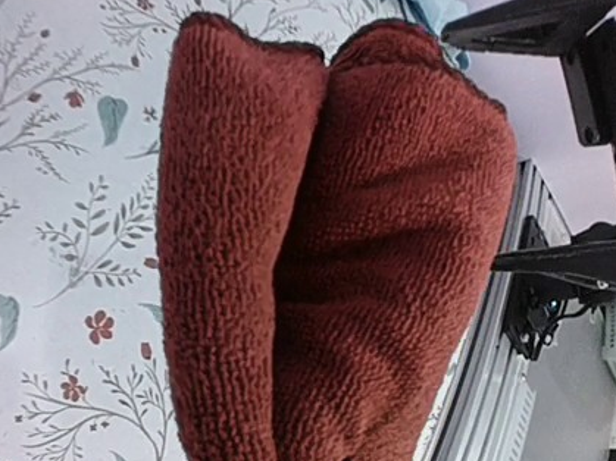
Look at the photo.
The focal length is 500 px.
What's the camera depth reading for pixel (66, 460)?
That's 21.1 centimeters.

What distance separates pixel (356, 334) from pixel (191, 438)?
About 3.0 centimeters.

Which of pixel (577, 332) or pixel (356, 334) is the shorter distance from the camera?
Pixel (356, 334) sits closer.

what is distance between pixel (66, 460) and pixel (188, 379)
About 20.2 centimeters.

